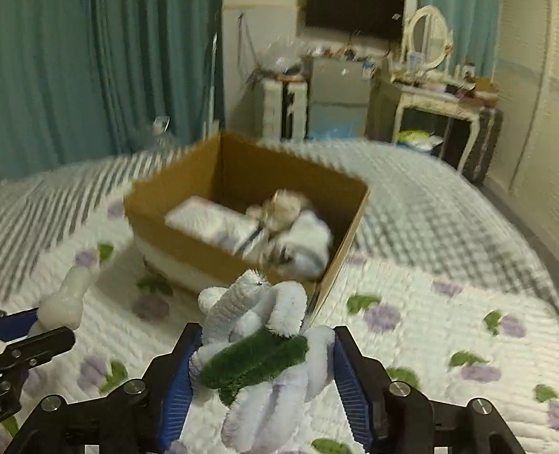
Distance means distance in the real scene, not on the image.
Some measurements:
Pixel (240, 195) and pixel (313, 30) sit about 1.867 metres from each other.
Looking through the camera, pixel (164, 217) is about 0.331 metres away.
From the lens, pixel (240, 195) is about 0.433 metres away.
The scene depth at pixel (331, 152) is 0.614 metres.
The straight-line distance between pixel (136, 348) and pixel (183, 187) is 0.200 metres.
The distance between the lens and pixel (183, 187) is 0.355 metres.
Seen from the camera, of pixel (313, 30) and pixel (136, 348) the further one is pixel (313, 30).
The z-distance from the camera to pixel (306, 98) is 1.653 metres.
